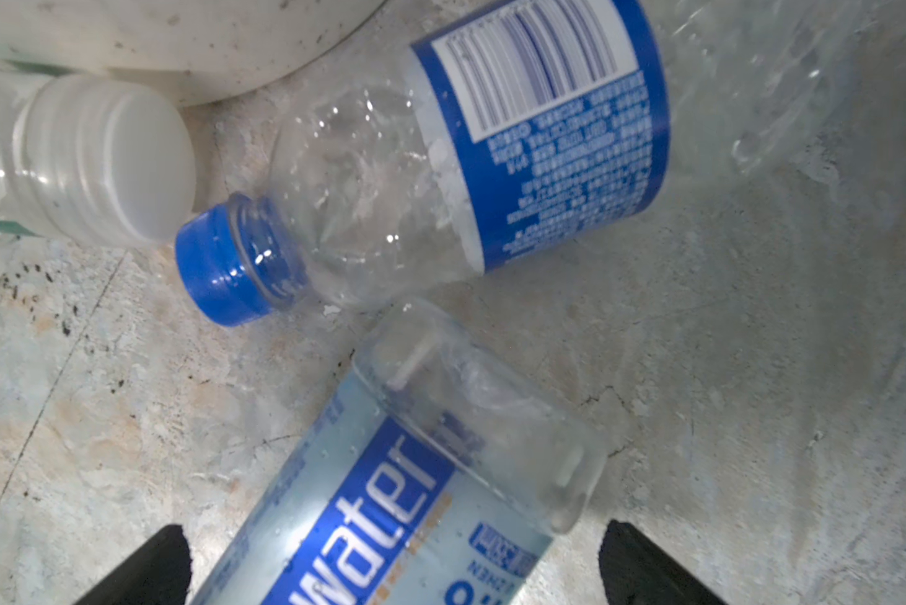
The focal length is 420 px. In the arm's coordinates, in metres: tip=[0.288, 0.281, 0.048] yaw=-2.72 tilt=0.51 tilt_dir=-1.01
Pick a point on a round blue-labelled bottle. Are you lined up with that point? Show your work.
Round blue-labelled bottle: pixel (491, 147)
Spot straight below the gripper: (389, 548)
Gap right in the image: about 0.021 m
Gap up in the image: about 0.079 m
Image right, in the arm's axes = (cos(yaw), sin(yaw)) = (cos(-2.72), sin(-2.72)) = (-0.912, -0.409)
Image up, in the arm's axes = (-sin(yaw), cos(yaw)) = (0.409, -0.912)
Move = gap right * image right + gap up * image up = 0.021 * (-0.912, -0.409) + 0.079 * (0.409, -0.912) = (0.013, -0.081) m
New position = tip + move = (0.288, 0.281) + (0.013, -0.081) = (0.301, 0.200) m
Length of the move = sqrt(0.013^2 + (-0.081)^2) = 0.082 m
Lined up (within 0.02 m)? 0.082 >= 0.02, so no
